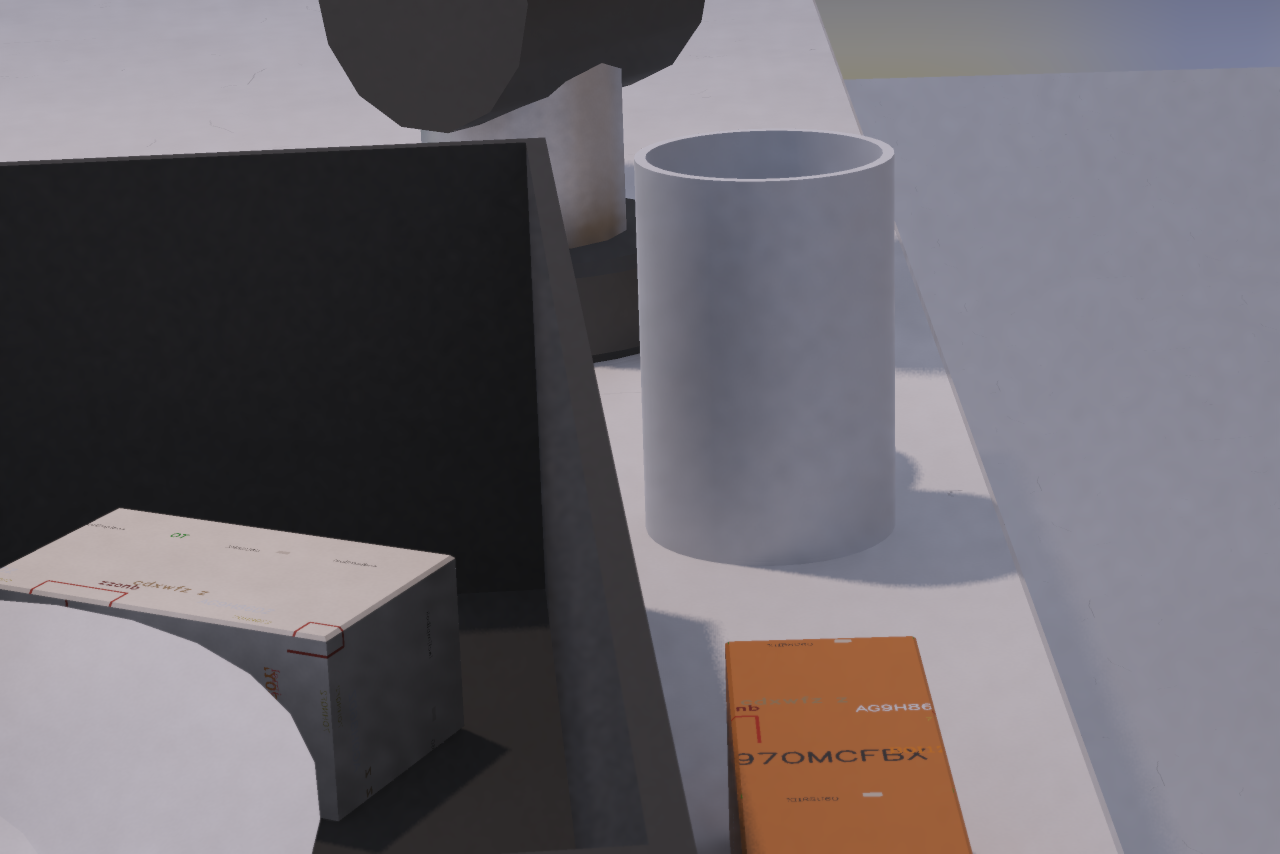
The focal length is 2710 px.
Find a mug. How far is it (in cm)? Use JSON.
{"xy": [767, 343], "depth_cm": 70.0}
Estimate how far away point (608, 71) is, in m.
0.917
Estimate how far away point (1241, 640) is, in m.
2.298
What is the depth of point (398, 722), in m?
0.587
